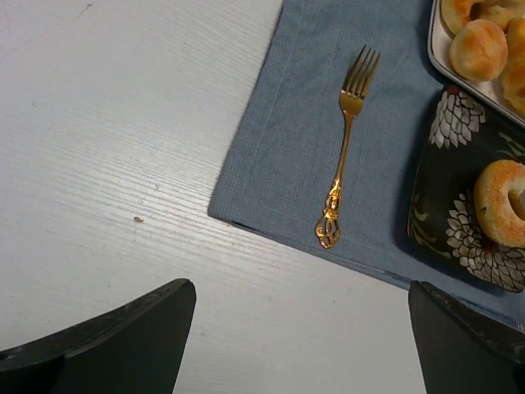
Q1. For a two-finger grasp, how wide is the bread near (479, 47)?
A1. 6.5 cm.

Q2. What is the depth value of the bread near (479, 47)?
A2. 42.3 cm.

